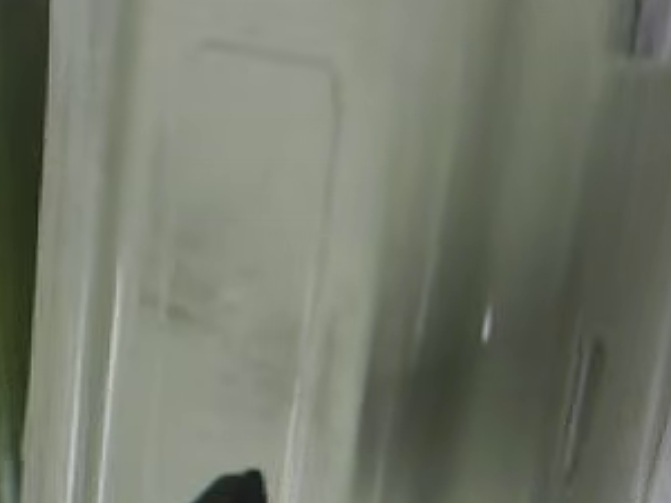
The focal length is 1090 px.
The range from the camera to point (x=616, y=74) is 0.124m.
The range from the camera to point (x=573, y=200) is 0.127m.
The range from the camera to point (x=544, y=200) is 0.127m.
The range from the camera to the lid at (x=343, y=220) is 0.144m.
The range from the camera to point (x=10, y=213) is 0.234m.
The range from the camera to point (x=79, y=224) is 0.178m.
